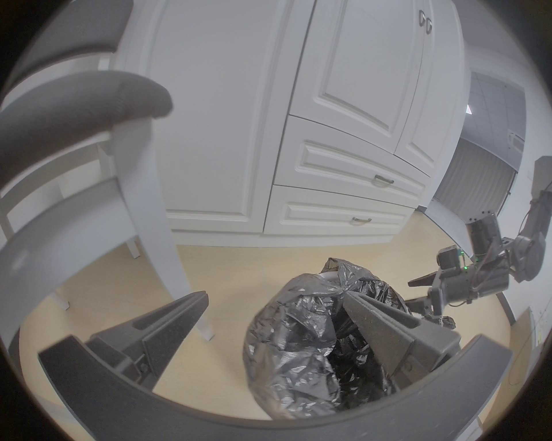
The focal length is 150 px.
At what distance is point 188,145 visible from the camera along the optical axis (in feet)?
0.972

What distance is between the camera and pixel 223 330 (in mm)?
308

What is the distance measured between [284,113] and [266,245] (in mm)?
430

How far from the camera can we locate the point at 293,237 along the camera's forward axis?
1.827 feet

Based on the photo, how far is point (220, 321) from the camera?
322mm

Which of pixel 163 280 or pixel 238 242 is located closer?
pixel 163 280

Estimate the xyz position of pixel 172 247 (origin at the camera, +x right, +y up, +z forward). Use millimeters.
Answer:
(-87, -22, 109)

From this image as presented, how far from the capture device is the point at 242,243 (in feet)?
1.729

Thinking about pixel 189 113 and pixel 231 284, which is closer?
pixel 189 113

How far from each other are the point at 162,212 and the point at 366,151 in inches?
19.95

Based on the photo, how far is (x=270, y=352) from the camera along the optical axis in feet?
0.396

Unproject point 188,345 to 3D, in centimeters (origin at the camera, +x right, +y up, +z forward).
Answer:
(-20.3, -29.3, 25.4)

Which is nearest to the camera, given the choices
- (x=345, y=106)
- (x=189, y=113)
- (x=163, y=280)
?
(x=163, y=280)

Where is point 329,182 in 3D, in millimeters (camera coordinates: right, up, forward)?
(166, 117, 433)

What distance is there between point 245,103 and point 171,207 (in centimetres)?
34.2

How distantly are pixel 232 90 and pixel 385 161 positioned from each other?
19.71 inches

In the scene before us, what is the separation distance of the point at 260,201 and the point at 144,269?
1.424ft

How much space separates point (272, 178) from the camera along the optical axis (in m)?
0.396

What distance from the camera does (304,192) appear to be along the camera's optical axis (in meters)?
0.438

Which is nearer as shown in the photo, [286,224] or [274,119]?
[274,119]

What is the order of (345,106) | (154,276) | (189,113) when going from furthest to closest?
(154,276) → (345,106) → (189,113)

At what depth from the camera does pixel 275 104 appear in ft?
0.920

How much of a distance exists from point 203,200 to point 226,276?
0.787 ft
